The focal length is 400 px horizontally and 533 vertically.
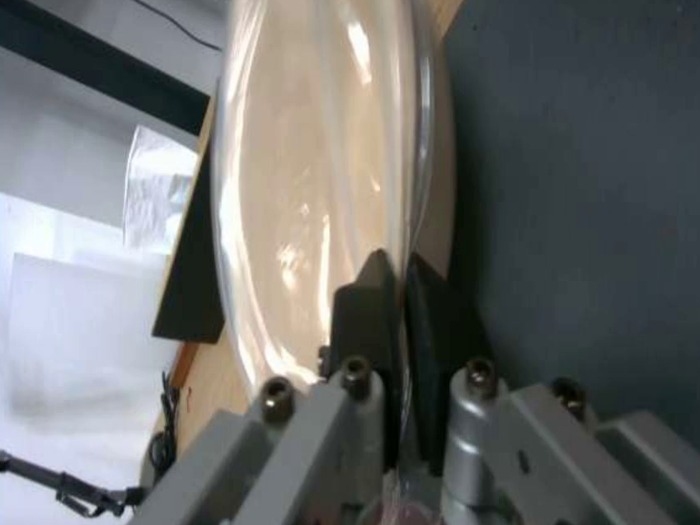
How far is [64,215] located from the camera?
1.666 ft

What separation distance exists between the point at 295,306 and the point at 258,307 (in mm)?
19

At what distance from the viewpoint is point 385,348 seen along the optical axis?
100 millimetres

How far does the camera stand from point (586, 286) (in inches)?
5.30

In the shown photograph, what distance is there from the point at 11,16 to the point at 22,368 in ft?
1.318

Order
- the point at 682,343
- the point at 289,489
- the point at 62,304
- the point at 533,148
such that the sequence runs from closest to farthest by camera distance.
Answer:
1. the point at 289,489
2. the point at 682,343
3. the point at 533,148
4. the point at 62,304

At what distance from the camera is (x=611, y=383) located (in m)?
0.123

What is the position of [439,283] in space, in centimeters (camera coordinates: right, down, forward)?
(2.7, 0.5, 12.2)

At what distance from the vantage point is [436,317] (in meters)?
0.110

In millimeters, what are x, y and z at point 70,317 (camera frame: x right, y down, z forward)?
(-370, 55, 538)

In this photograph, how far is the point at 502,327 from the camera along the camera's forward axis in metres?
0.160

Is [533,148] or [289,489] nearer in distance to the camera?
[289,489]

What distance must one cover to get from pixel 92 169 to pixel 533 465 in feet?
2.073

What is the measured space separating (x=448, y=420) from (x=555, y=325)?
0.068m

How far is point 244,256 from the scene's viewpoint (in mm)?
193

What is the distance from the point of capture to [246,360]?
191 millimetres

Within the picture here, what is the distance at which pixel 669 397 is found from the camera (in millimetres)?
109

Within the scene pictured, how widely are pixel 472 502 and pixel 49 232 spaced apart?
562mm

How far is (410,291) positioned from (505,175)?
0.256 ft

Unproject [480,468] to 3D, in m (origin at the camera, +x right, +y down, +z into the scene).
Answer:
(0.030, 0.036, 0.091)

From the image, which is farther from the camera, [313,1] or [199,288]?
[199,288]

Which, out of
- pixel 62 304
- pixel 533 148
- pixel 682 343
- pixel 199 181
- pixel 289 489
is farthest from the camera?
pixel 62 304

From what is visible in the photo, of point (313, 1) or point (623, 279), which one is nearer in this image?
point (623, 279)
